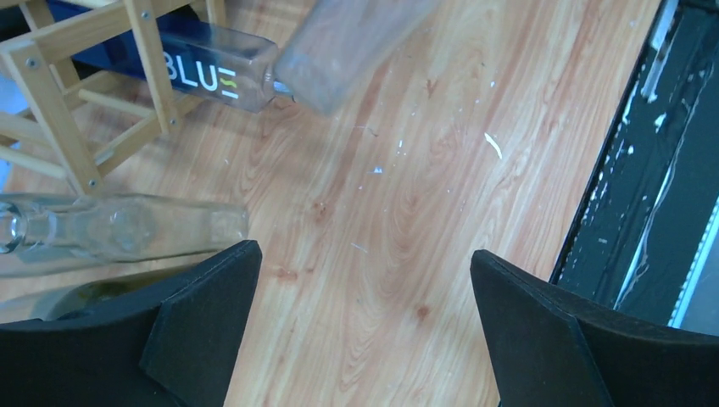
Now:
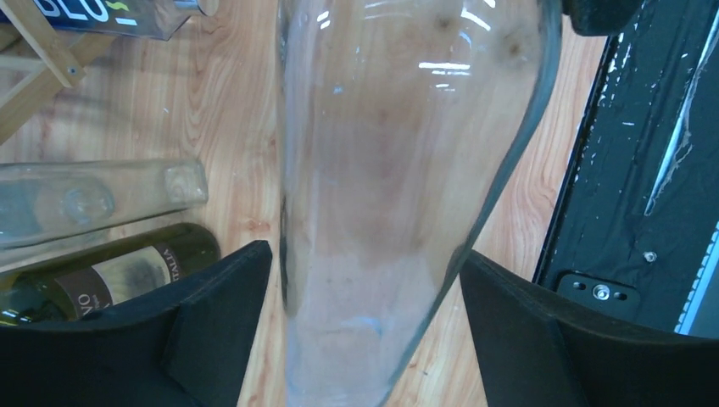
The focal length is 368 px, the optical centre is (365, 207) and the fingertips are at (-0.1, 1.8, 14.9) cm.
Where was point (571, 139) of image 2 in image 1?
[559, 245]
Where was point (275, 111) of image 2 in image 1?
[322, 180]
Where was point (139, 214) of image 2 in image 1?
[180, 250]
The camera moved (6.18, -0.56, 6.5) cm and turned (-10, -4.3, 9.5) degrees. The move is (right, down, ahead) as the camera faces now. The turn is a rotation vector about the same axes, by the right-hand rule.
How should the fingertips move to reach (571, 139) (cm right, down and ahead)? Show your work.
Match in image 1: (559, 245)
Lens distortion: small
Corrected for the turn = (559, 245) rotated by (10, 4.3, -9.5) degrees = (595, 145)
Parallax in x = 595 - 571 = 24 px
Pixels from centre = 595 - 365 = 230 px
Depth = (focal length * move right - pixels from centre * move ahead) / parallax = (368 * 6.18 - 230 * 6.5) / 24 = (2274.24 - 1495) / 24 = 779.24 / 24 = 32.5 cm
Right of the camera ≈ 18.4 cm
Down from the camera ≈ -6.1 cm
From the fingertips = (right, down, depth) - fingertips = (18.4, -6.1, 32.5) - (-0.1, 1.8, 14.9) = (18.5, -7.9, 17.6) cm
Would the fingertips close on that exact spot? no
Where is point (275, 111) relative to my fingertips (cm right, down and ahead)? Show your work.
Match in image 1: (322, 180)
Lens distortion: small
Corrected for the turn = (322, 180) rotated by (10, 4.3, -9.5) degrees = (340, 120)
Parallax in x = 340 - 275 = 65 px
Pixels from centre = 340 - 365 = -25 px
Depth = (focal length * move right - pixels from centre * move ahead) / parallax = (368 * 6.18 - (-25) * 6.5) / 65 = (2274.24 - (-162.5)) / 65 = 2436.74 / 65 = 37.5 cm
Right of the camera ≈ -9.3 cm
Down from the camera ≈ -9.8 cm
From the fingertips = (right, down, depth) - fingertips = (-9.3, -9.8, 37.5) - (-0.1, 1.8, 14.9) = (-9.2, -11.6, 22.6) cm
Would the fingertips close on that exact spot? no
